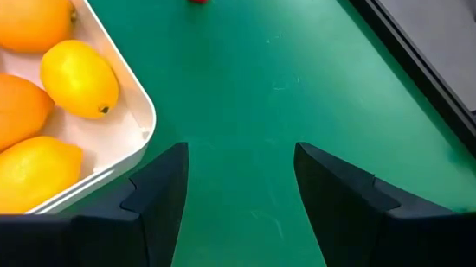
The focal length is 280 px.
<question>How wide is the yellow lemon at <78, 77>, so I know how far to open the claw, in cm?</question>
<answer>approximately 6.3 cm</answer>
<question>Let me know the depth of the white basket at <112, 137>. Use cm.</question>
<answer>approximately 24.0 cm</answer>
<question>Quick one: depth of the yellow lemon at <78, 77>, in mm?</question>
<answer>approximately 200 mm</answer>
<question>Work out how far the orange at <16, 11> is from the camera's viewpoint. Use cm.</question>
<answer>approximately 20.8 cm</answer>
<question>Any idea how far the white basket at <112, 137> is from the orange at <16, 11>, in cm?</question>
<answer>approximately 11.9 cm</answer>
